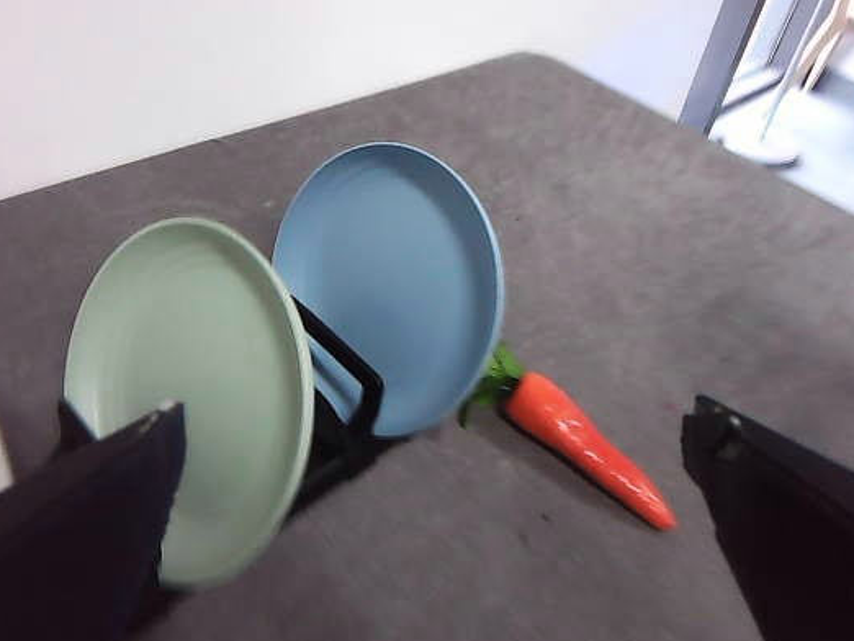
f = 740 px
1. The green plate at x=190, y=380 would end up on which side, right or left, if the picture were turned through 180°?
Right.
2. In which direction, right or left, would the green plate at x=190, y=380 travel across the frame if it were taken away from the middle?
Left.
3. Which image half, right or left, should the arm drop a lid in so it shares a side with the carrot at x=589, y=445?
Right.
